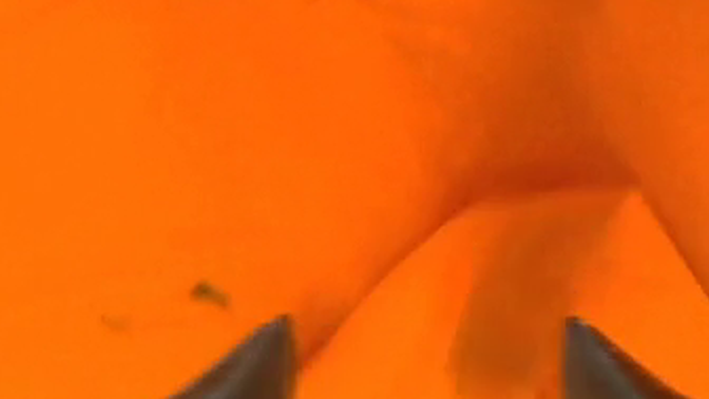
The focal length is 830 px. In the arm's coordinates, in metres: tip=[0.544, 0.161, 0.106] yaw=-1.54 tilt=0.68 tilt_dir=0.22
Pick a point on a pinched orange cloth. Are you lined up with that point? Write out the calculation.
Pinched orange cloth: at (423, 36)
Going straight down, the gripper lands at: (470, 245)
Offset right in the image ≈ -0.012 m
Offset up in the image ≈ 0.056 m
Image right, in the arm's axes = (cos(yaw), sin(yaw)) = (cos(-1.54), sin(-1.54)) = (0.031, -1.000)
Image up, in the arm's axes = (-sin(yaw), cos(yaw)) = (1.000, 0.031)
Move = offset right × image right + offset up × image up = -0.012 × (0.031, -1.000) + 0.056 × (1.000, 0.031) = (0.056, 0.014) m
New position = tip + move = (0.544, 0.161) + (0.056, 0.014) = (0.600, 0.175) m
Length of the move = √(0.056² + 0.014²) = 0.058 m
Lined up (within 0.02 m)? 0.058 ≥ 0.02, so no
